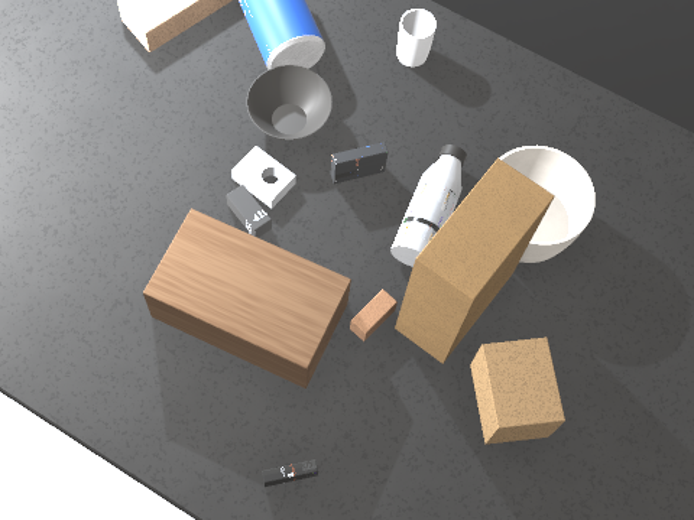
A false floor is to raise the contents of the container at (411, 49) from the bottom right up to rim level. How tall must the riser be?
61 millimetres

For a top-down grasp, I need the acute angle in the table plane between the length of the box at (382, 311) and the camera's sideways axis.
47 degrees

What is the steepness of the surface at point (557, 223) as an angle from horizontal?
0 degrees

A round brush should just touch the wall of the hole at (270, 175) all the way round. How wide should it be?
21 millimetres

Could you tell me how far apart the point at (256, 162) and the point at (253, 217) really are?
73 millimetres

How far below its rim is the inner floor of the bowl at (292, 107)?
40 millimetres

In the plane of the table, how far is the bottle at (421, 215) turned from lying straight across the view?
68 degrees

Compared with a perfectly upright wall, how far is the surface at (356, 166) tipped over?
1 degree

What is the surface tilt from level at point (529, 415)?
0 degrees

